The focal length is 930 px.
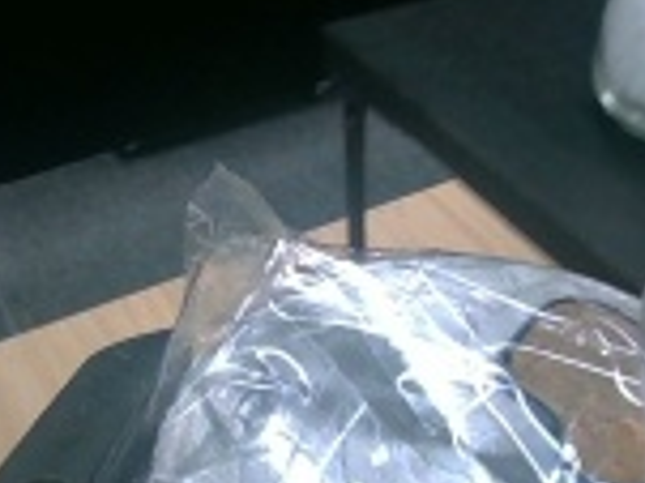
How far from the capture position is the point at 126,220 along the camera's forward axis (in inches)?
66.29

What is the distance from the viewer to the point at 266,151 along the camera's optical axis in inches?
70.27

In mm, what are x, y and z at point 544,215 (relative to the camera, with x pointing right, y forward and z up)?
(66, 275, 7)

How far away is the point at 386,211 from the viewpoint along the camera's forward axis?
73.0cm

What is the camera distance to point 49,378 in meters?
0.57

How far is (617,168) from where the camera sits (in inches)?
11.38

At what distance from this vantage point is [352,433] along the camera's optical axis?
3.04 inches

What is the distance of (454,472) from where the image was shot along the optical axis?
74mm

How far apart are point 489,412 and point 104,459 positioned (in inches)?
1.27

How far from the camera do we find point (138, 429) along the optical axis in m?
0.08

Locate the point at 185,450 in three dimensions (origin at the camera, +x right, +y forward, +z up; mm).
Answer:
(-11, 78, -18)

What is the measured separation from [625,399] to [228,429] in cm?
3.5

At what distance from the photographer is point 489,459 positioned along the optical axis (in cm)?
7.5

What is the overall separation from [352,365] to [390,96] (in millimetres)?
266

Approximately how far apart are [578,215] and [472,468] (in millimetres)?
208

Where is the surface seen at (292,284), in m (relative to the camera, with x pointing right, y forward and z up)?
(-0.003, 0.091, -0.004)
